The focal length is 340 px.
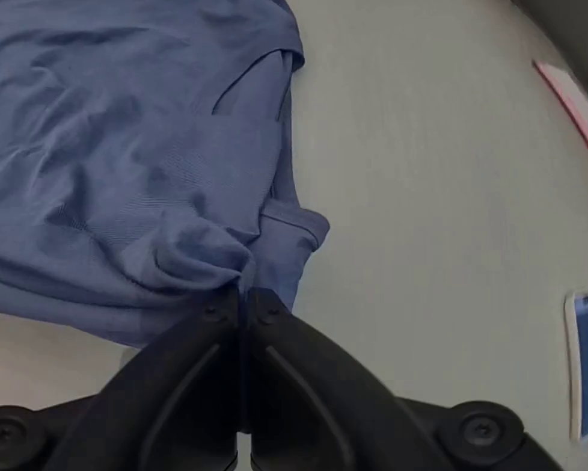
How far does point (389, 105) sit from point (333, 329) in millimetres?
220

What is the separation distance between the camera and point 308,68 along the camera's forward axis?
303mm

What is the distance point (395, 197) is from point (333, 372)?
0.704 ft

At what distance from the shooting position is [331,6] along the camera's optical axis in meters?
0.37

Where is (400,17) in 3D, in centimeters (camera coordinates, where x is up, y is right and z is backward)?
(30.3, 16.8, -41.4)

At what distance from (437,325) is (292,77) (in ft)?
0.80

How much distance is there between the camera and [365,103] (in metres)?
0.30

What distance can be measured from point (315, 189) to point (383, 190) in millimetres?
59

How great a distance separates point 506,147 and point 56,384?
0.46 m

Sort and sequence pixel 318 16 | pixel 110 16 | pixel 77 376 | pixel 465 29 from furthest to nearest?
pixel 465 29 → pixel 318 16 → pixel 110 16 → pixel 77 376

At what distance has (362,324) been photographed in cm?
22.0

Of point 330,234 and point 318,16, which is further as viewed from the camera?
point 318,16

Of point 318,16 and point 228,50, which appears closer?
point 228,50

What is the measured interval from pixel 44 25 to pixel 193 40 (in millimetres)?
147

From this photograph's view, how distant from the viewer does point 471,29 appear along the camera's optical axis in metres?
0.48

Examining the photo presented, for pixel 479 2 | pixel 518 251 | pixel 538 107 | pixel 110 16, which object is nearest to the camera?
pixel 110 16

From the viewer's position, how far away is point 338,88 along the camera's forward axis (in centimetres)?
30.4

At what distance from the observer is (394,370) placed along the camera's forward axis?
0.21m

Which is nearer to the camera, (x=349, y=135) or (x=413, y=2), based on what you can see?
(x=349, y=135)

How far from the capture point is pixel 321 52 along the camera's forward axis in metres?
0.32

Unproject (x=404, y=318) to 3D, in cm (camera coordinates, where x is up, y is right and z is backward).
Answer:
(-5.9, 7.7, -23.1)

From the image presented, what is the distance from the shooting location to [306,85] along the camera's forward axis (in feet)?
0.96

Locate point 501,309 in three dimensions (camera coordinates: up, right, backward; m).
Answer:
(-0.070, 0.172, -0.257)
